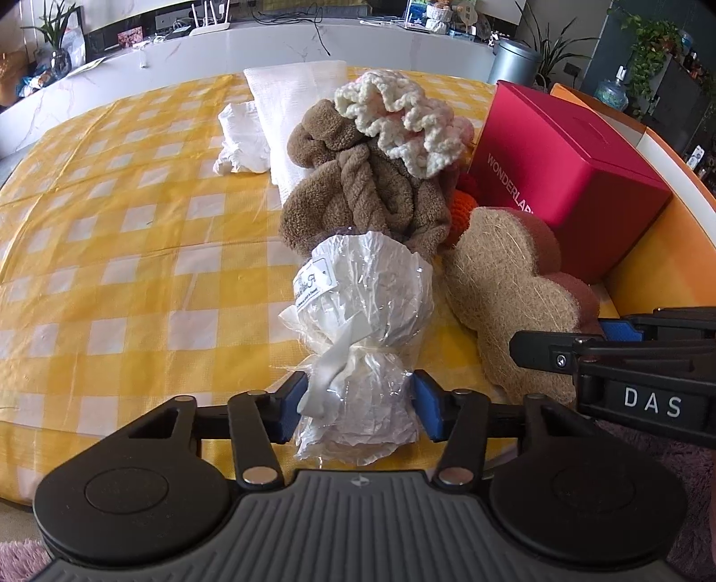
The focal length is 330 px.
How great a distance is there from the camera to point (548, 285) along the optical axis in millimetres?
141

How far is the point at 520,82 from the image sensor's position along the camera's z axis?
4.413ft

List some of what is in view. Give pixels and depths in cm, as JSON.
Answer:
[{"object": "yellow checked tablecloth", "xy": [134, 250], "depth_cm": 21.2}]

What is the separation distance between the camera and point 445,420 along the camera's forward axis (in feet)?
0.319

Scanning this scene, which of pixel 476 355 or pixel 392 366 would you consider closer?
pixel 392 366

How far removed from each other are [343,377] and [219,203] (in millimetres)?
192

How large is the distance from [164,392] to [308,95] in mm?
248

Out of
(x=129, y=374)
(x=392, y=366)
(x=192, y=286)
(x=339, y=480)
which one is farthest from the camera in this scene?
(x=192, y=286)

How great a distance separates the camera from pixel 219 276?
208 mm

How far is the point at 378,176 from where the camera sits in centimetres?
19.9

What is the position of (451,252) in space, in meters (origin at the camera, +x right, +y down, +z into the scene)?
(0.056, -0.029, 0.199)

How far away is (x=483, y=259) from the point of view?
0.175 meters

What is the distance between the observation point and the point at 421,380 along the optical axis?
12.3 centimetres

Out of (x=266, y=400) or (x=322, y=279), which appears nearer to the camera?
(x=266, y=400)

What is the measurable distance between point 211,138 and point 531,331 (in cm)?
34.5

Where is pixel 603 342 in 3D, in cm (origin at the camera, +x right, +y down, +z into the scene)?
(9.1, 1.6, 10.0)

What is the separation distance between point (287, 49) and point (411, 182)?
1.582 metres

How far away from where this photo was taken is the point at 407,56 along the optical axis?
4.535 feet
